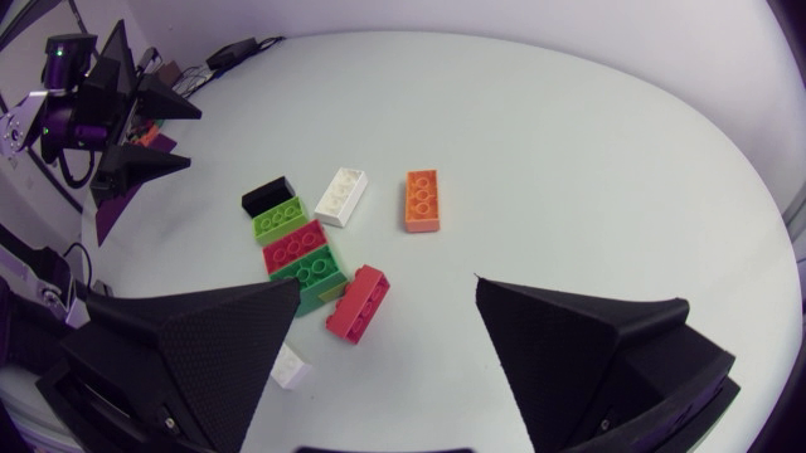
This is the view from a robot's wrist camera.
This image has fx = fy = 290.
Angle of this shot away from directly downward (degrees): 34 deg
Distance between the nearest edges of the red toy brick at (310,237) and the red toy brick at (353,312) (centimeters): 5 cm
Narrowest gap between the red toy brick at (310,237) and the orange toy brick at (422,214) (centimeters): 7 cm
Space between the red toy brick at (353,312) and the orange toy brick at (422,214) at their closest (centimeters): 6 cm
